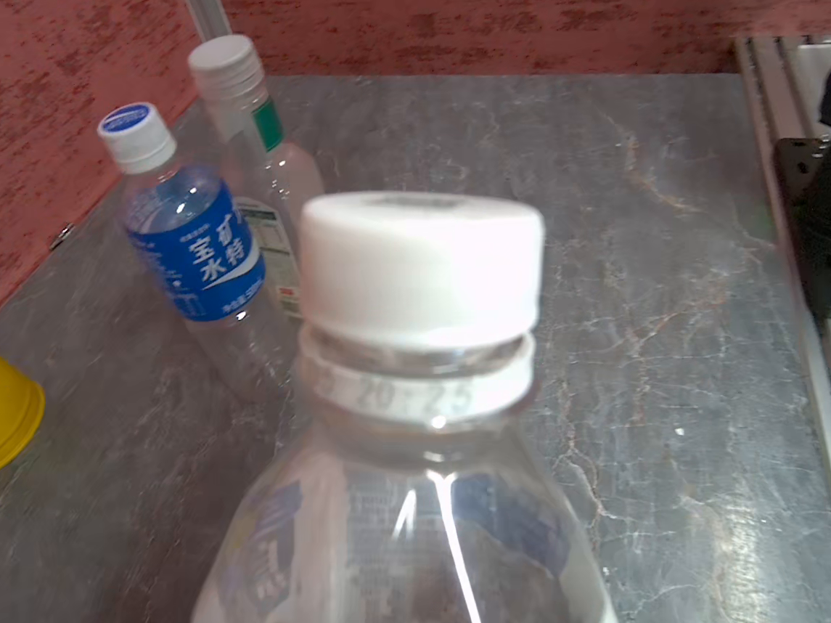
Looking at the image, the blue-labelled bottle is positioned relative to the plain white cap near <226, 66> in this vertical direction: down.
Sliding the blue-and-white cap near <136, 133> over to the blue-labelled bottle would move it in the image in this vertical direction: down.
The direction the plain white cap near <226, 66> must move sideways to be horizontally centred in the image is right.
